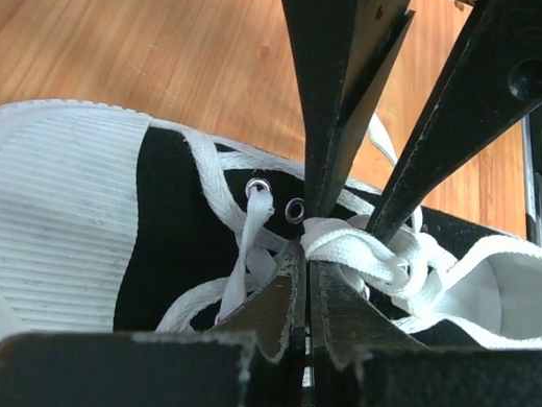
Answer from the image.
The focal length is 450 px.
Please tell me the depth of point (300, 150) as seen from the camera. 225 mm
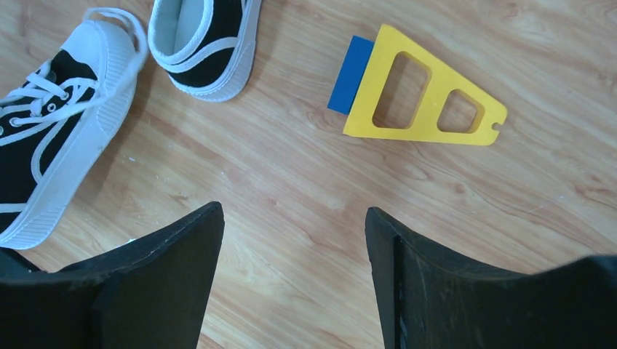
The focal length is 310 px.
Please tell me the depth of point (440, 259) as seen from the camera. 79 mm
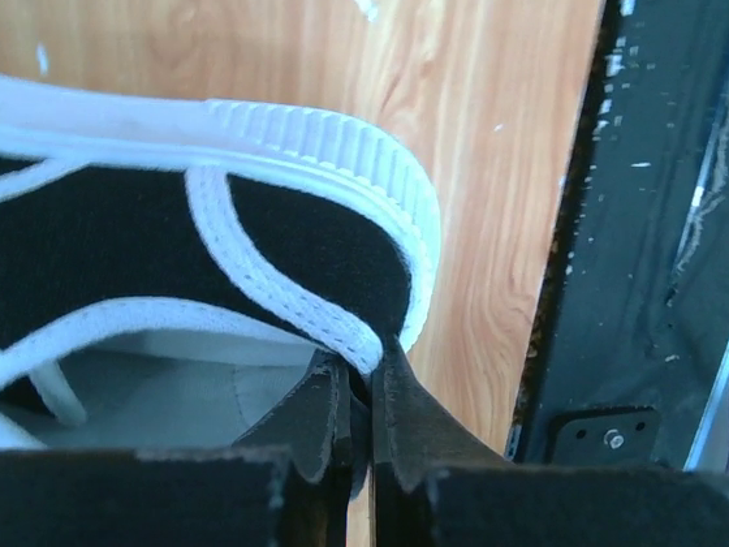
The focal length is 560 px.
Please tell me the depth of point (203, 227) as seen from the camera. 123 mm
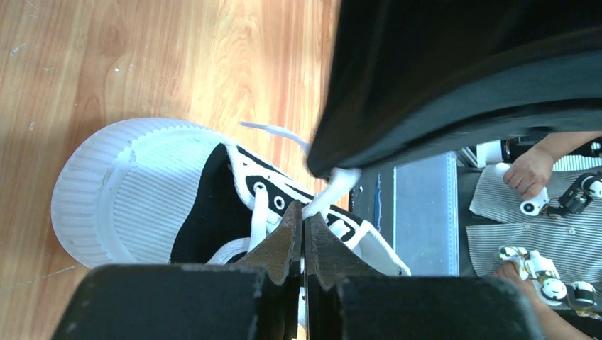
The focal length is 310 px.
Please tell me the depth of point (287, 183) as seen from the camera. 203 mm
